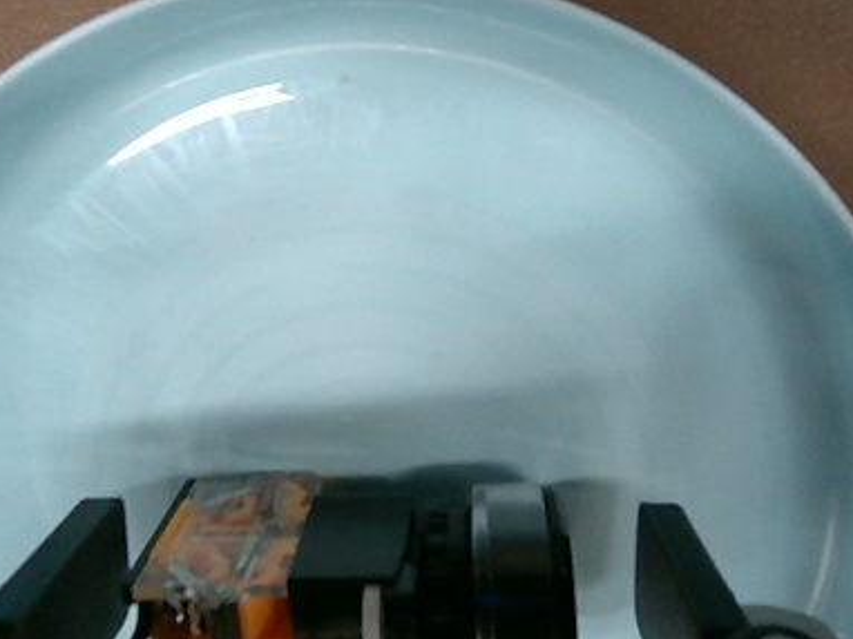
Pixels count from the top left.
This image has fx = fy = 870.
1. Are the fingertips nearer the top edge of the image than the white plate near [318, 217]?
No.
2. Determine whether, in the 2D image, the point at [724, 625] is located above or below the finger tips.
Below.
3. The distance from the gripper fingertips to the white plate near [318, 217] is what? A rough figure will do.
3 inches.
